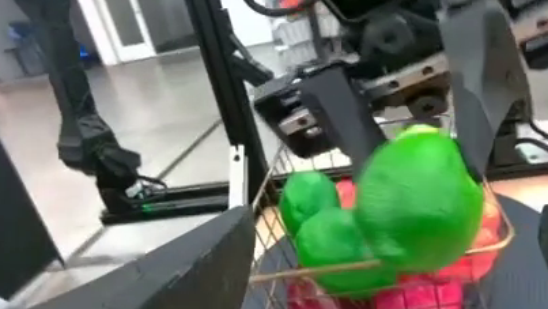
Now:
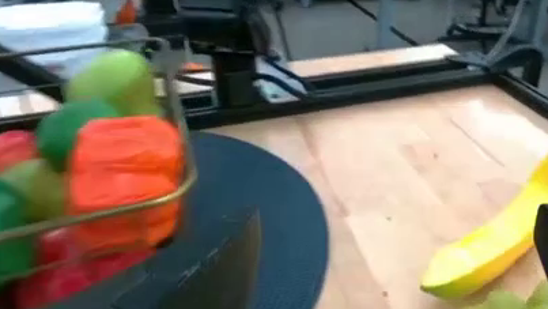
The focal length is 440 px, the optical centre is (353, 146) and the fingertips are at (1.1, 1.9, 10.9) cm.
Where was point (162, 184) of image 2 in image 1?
[488, 236]
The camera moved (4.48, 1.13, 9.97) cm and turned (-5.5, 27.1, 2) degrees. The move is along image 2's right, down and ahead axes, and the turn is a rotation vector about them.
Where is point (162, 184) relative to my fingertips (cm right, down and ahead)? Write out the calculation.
In image 1: (488, 236)
Lens distortion: small
Corrected for the turn = (488, 236) rotated by (5.5, -27.1, -2) degrees = (277, 189)
Shift in x = 277 − 162 = 115 px
Pixels from centre = 277 − 353 = -76 px
Depth = (focal length × move right − pixels from centre × move ahead) ÷ shift = (440 × 4.48 − (-76) × 9.97) ÷ 115 = (1971.2 − (-757.72)) ÷ 115 = 2728.92 ÷ 115 = 23.7 cm
Right of the camera = (x − centre x) × depth ÷ focal length = (162 − 353) × 23.7 ÷ 440 = -10.3 cm
Down from the camera = (y − centre y) × depth ÷ focal length = (184 − 146) × 23.7 ÷ 440 = 2.0 cm
Offset = (right, down, depth) − fingertips = (-10.3, 2.0, 23.7) − (1.1, 1.9, 10.9) = (-11.4, 0.1, 12.8) cm
Would the fingertips close on that exact spot? no
